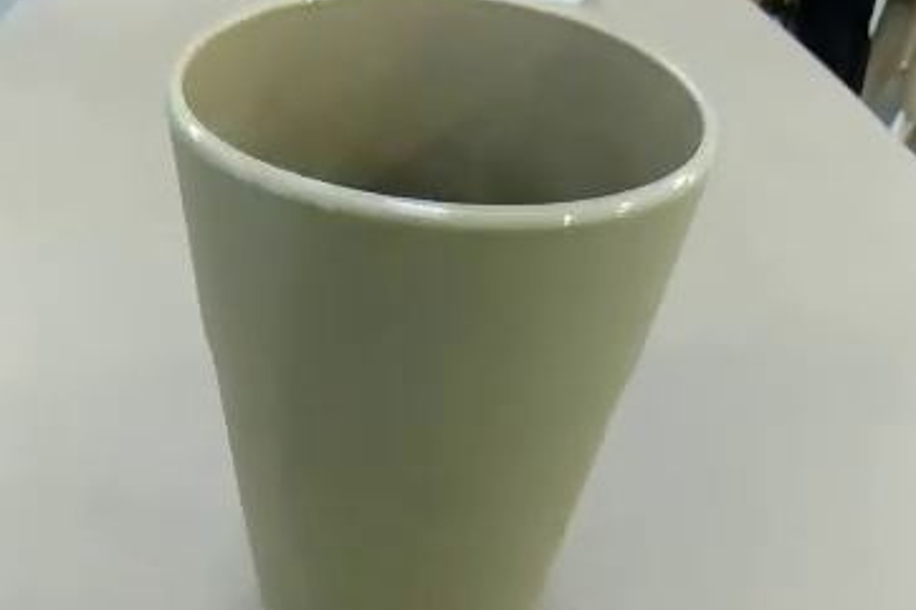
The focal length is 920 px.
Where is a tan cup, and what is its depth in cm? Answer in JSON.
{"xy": [347, 231], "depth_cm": 11.1}
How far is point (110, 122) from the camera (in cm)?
44.8
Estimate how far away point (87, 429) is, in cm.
29.4
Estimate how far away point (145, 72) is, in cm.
49.4
